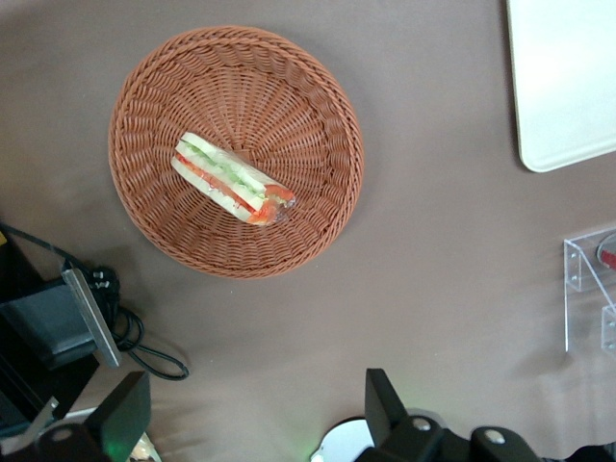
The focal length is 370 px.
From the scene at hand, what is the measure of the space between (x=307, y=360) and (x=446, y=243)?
0.944 ft

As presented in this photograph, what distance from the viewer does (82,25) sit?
419mm

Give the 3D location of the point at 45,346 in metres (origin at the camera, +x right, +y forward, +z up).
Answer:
(-0.345, 0.482, -0.143)

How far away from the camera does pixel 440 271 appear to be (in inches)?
22.02

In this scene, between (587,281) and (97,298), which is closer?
(97,298)

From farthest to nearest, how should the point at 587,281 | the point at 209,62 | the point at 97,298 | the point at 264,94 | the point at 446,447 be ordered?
the point at 587,281 → the point at 97,298 → the point at 264,94 → the point at 209,62 → the point at 446,447

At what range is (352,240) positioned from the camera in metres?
0.53

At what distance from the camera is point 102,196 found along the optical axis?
0.49 meters

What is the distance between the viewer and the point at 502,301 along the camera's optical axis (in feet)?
1.92

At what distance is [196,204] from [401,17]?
33.7 centimetres

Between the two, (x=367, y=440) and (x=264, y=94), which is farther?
(x=367, y=440)

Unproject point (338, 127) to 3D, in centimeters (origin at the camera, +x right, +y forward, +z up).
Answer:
(3.2, 43.3, 12.6)

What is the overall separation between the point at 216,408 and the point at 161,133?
1.514 ft

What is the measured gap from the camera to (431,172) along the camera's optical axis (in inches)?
19.78

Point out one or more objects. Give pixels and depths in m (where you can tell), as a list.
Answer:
- round reddish-brown wicker basket [289, 97]: 0.447 m
- black cable [143, 352]
- cream tray [568, 87]: 0.468 m
- sandwich [232, 180]: 0.417 m

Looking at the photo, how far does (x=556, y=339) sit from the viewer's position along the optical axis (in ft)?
2.03

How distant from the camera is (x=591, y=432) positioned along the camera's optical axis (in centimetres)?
70.3

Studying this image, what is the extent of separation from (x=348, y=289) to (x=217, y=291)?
197 millimetres
